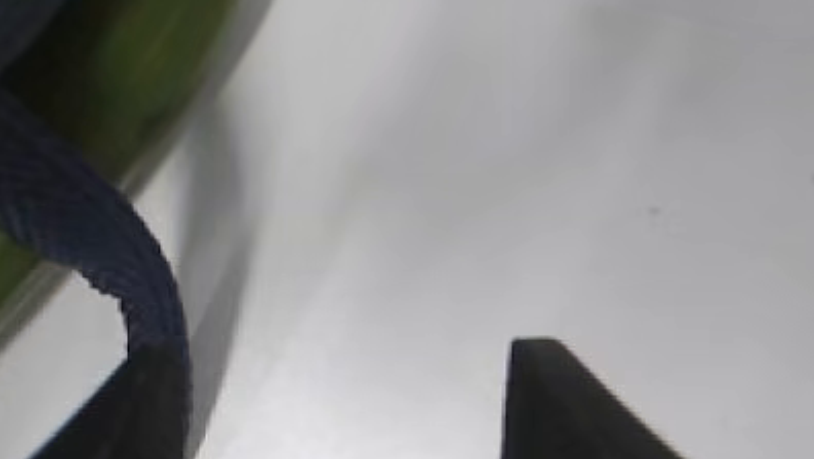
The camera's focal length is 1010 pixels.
gripper line-up move for the cucumber at column 118, row 29 (cm; use signs: + is right and up)	(-3, +3)
camera depth of the cucumber at column 118, row 29 (cm)	16
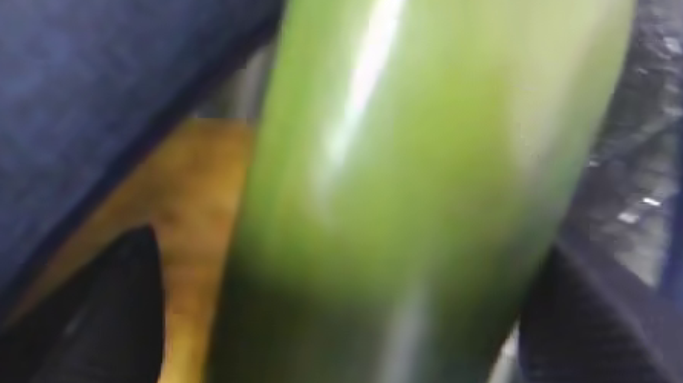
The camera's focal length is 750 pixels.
gripper line-up move for the cucumber at column 438, row 126 (cm; positive means right and up)	(+1, +4)
camera depth of the cucumber at column 438, row 126 (cm)	8
